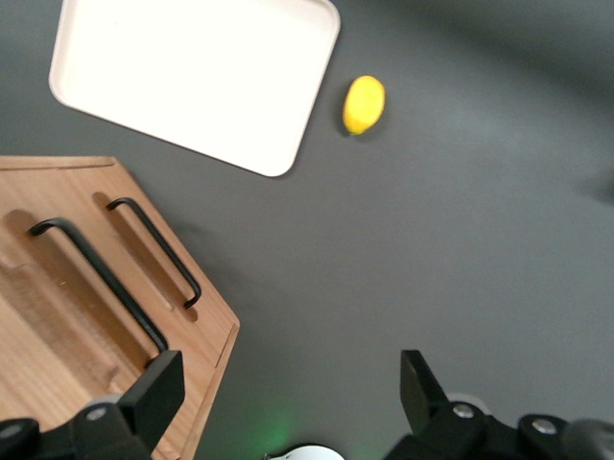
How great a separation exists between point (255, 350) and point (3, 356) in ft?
1.364

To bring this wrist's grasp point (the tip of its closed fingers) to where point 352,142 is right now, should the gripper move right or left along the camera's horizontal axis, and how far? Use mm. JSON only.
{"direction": "right", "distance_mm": 74}

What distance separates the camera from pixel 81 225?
0.397m

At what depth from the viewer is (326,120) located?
573 mm

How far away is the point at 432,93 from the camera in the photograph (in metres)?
0.567

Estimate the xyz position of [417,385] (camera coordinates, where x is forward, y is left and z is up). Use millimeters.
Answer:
(112, -32, -47)

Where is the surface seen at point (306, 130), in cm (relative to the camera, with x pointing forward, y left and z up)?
(57.7, 0.8, 15.5)

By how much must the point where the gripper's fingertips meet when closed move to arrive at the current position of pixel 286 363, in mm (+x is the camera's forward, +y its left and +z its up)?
(510, 36, -188)

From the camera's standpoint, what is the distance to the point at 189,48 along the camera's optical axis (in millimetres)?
547

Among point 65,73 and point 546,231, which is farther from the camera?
point 546,231

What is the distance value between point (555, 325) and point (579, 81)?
0.411 m

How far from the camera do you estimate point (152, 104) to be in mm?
563

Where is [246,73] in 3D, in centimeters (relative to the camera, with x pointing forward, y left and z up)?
(55.5, 9.9, 23.7)

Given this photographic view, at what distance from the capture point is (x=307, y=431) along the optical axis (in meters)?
0.698

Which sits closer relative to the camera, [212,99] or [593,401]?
[212,99]

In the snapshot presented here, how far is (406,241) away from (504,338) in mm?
262

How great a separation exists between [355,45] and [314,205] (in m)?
0.250

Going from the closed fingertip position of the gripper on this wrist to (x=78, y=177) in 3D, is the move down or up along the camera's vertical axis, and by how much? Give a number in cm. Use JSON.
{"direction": "up", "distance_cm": 11.8}

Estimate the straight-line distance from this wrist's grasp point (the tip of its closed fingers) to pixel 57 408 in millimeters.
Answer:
256

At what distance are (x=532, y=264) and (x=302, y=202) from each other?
1.343ft

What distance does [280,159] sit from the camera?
1.910 feet

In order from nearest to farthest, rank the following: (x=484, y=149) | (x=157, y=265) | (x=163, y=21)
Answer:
1. (x=157, y=265)
2. (x=163, y=21)
3. (x=484, y=149)

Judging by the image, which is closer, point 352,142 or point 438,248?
point 352,142

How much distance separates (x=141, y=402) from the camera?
0.352 ft

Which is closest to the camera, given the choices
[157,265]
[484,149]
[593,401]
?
[157,265]

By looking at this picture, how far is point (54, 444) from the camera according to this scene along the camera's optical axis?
0.095 meters

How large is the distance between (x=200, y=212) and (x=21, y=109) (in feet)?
1.019
